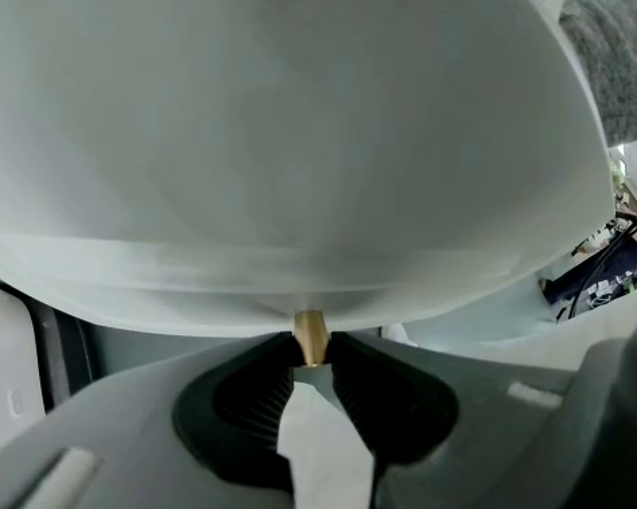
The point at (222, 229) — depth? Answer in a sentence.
The camera sees the point at (222, 229) at a depth of 0.053 m.
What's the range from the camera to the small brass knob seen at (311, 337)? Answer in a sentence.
Along the camera's viewing axis, the small brass knob seen at (311, 337) is 0.104 m out.
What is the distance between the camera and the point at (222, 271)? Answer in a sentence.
In camera coordinates, the point at (222, 271) has a depth of 0.072 m.
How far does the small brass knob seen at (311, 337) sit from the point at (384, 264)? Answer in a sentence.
From the point at (384, 264) to the small brass knob seen at (311, 337) it is 0.053 m.
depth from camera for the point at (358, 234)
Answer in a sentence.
The distance between the lens and the point at (358, 234) is 0.064 m.
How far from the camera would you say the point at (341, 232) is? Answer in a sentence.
From the look of it, the point at (341, 232) is 0.062 m from the camera.
